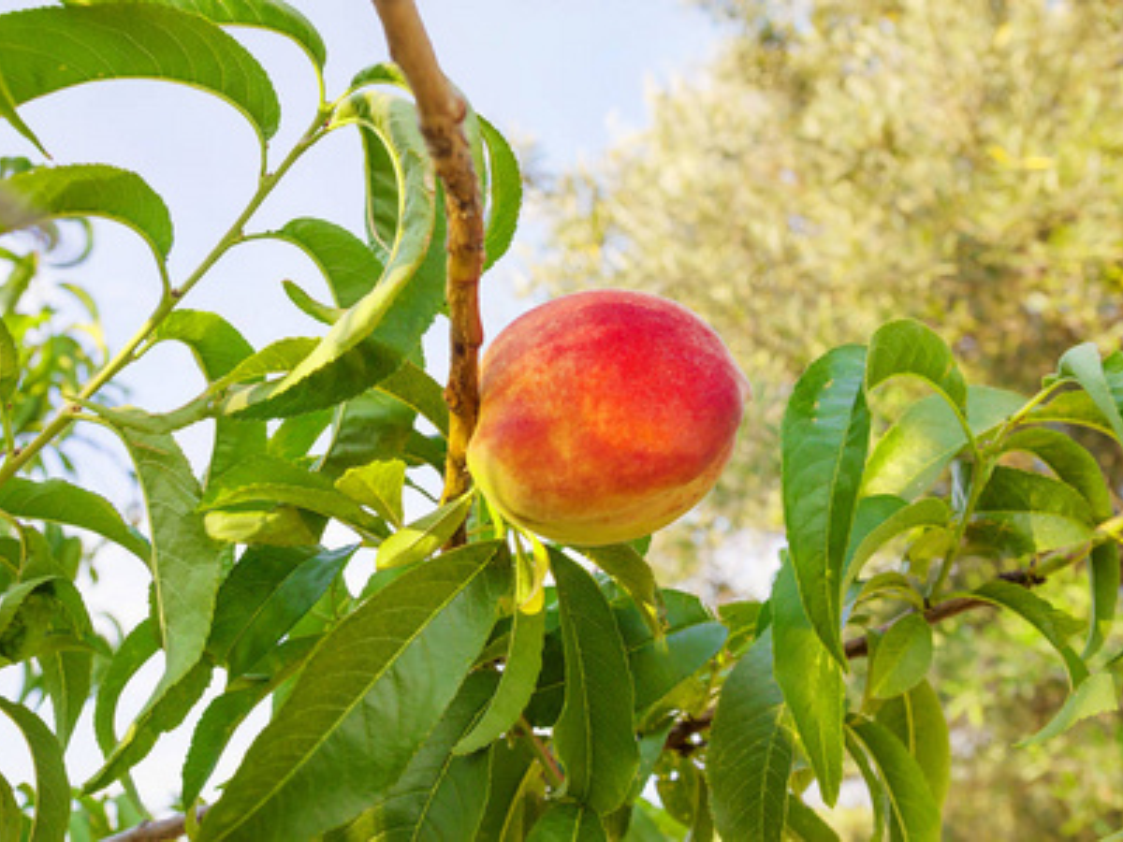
- How wide does the hand have to open to take the ripe peach?
- 7.3 centimetres
- In this picture, how far from the camera is the green leaf at (394, 279)?
- 35.9 centimetres
